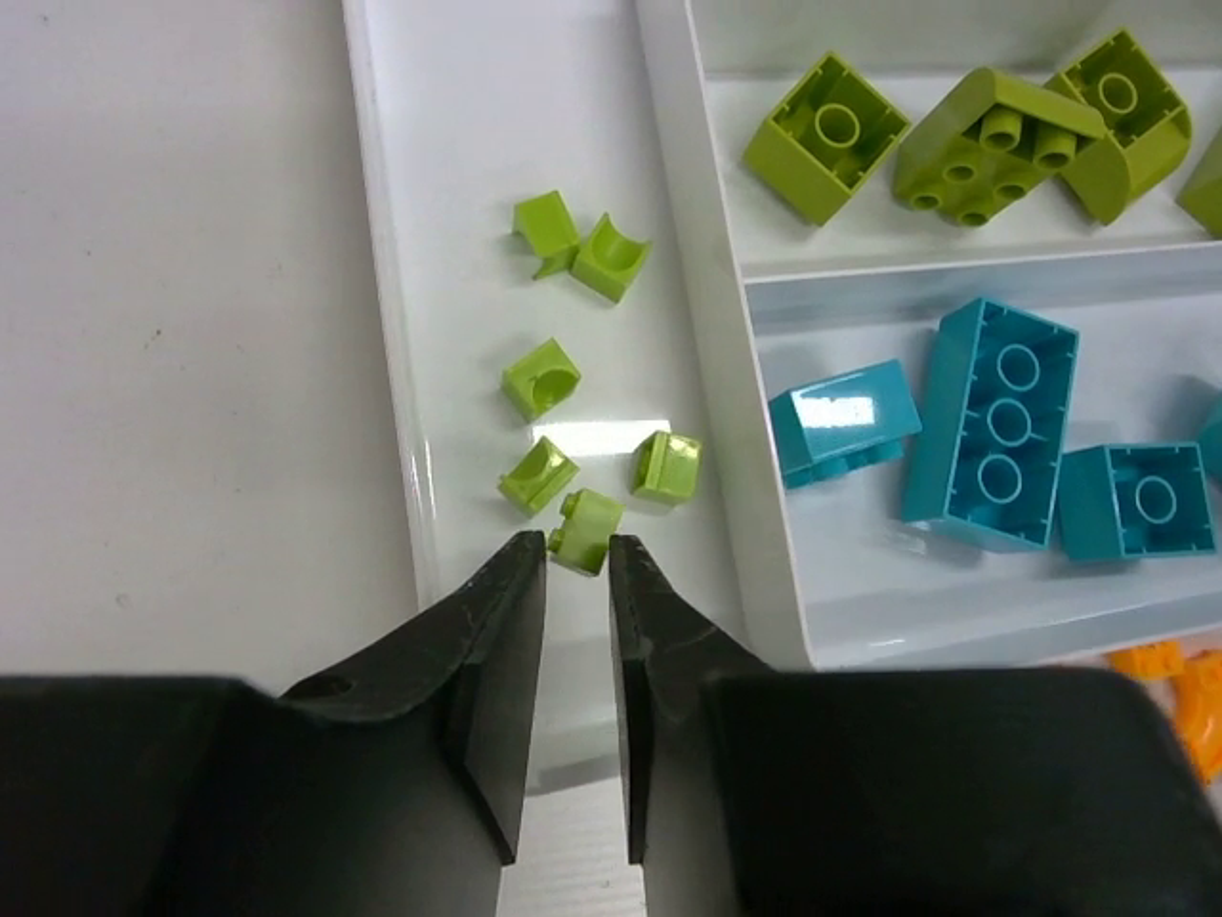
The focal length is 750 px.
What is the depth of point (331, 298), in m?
0.200
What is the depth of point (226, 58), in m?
0.206
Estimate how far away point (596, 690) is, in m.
0.193
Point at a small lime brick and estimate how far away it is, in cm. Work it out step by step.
Pixel: (669, 457)
Opposite edges: (660, 500), (673, 435)
Size in the image = √((673 - 660)² + (500 - 435)²) = 66 px
Physical size ≈ 1.7 cm
Distance from the camera = focal length · physical size / size in the image = 750 · 1.7 / 66 = 19.3 cm
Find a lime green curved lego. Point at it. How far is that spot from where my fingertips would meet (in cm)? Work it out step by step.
Where the fingertips would meet: pixel (585, 550), depth ≈ 14.9 cm
Lime green curved lego: pixel (1117, 81), depth ≈ 22.4 cm
Ahead = object depth - fingertip depth = 22.4 - 14.9 = 7.5 cm
Right of the fingertips ≈ 15.8 cm
Down from the fingertips ≈ -13.4 cm
Distance = √(ahead² + right² + down²) = √(7.5² + 15.8² + (-13.4)²) = 22.0 cm
